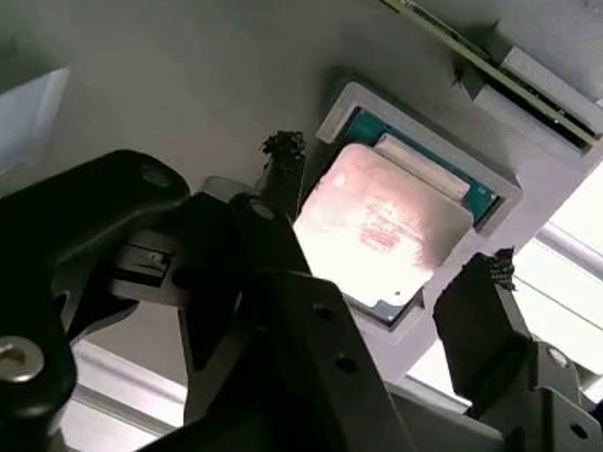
With the spot at pixel (x=273, y=185) set to zero depth, the chip near (x=379, y=232) sits at 30 millimetres.
From the viewpoint of this photo, the spot at pixel (x=50, y=189) is 92 millimetres away.
In this image, the depth of the spot at pixel (x=499, y=43) is roughly 141 millimetres.
Measured from the camera, the farther of the spot at pixel (x=317, y=272) and the spot at pixel (x=445, y=2) is the spot at pixel (x=317, y=272).
